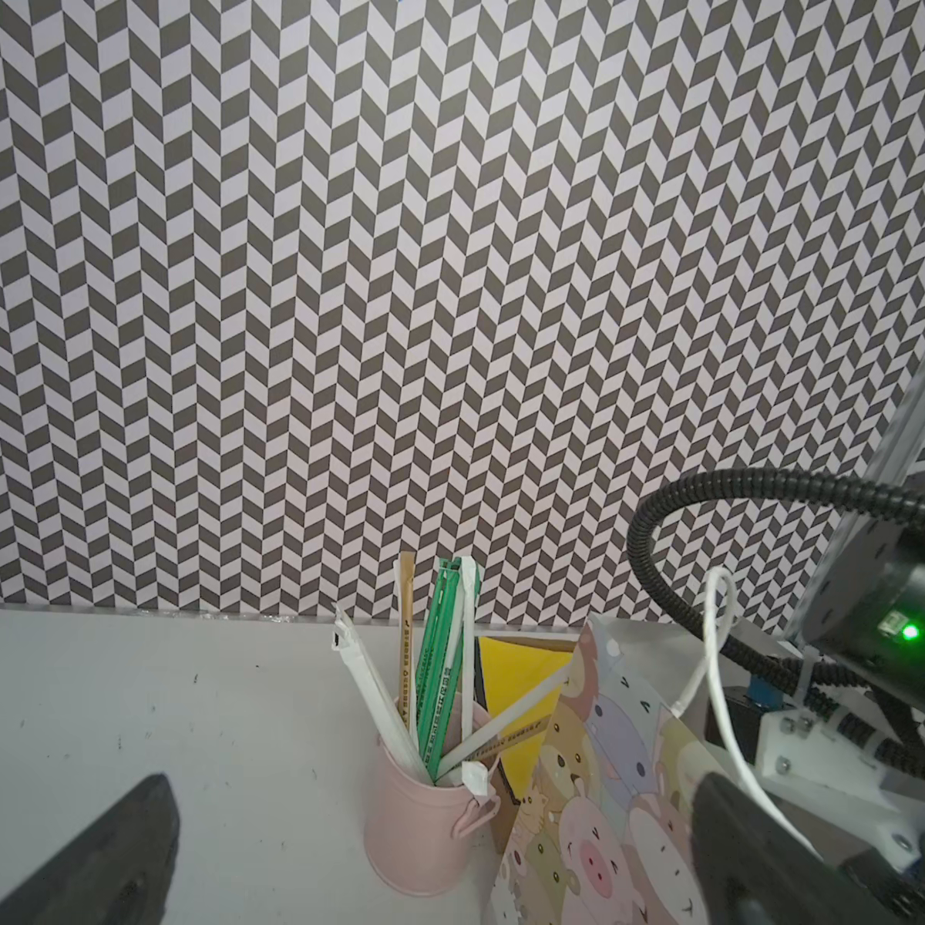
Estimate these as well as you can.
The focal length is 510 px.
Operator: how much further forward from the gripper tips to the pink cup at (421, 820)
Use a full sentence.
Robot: The axial distance from the jaws to the pink cup at (421, 820) is 0.179 m.
